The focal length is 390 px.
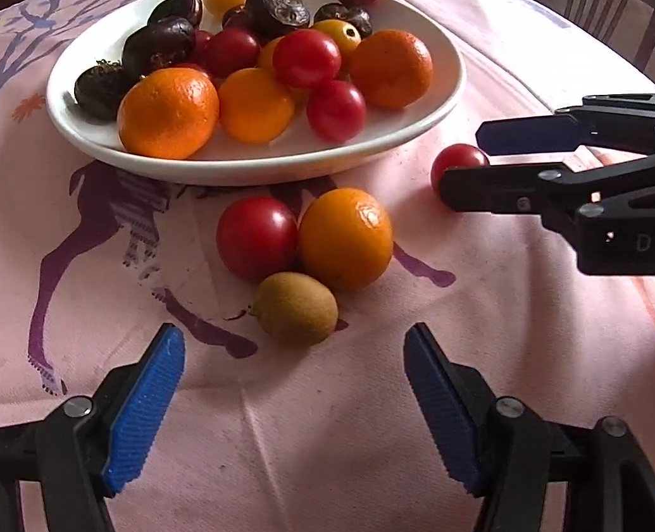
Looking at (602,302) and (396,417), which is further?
(602,302)

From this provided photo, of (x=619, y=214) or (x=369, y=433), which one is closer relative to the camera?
(x=619, y=214)

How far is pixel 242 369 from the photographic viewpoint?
0.430ft

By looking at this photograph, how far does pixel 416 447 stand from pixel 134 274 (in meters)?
0.13

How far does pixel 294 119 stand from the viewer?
18.3 cm

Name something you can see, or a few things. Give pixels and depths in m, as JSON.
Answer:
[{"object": "desk", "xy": [236, 449], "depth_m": 0.115}, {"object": "brown kiwi", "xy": [296, 308], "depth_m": 0.122}]

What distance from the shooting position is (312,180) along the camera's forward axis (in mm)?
177

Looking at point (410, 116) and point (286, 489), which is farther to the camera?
point (410, 116)

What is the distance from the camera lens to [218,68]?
183mm

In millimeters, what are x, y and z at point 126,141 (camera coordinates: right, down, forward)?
(-82, -51, 139)

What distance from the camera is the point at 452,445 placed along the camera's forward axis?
0.08 meters

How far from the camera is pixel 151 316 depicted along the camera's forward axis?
13.8 centimetres

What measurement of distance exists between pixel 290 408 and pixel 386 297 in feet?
0.18

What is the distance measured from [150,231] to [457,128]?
180 millimetres

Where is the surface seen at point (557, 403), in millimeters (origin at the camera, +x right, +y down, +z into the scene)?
(90, 55, 126)

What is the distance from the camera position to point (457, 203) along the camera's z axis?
14.8cm

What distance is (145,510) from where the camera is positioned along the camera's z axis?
0.325 ft

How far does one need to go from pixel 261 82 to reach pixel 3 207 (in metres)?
0.16
